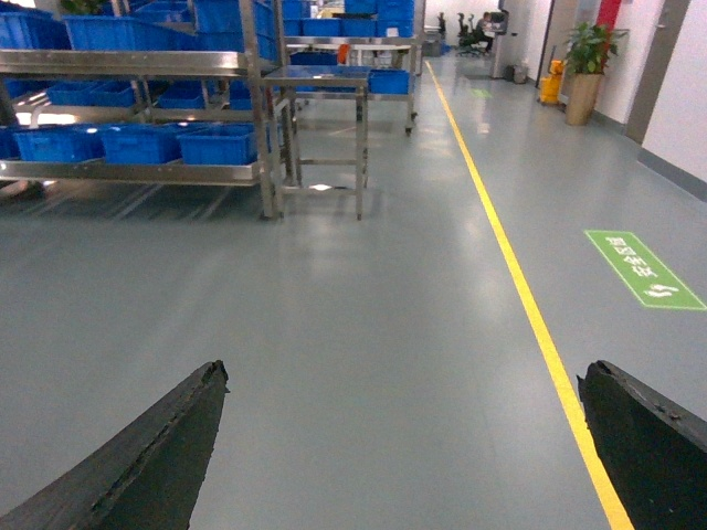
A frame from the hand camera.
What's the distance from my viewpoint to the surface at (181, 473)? About 80 millimeters
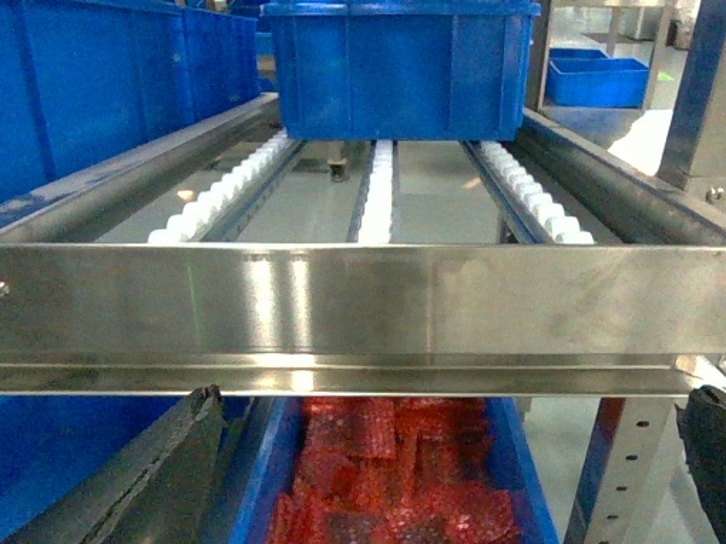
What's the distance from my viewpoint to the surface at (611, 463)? About 575 millimeters
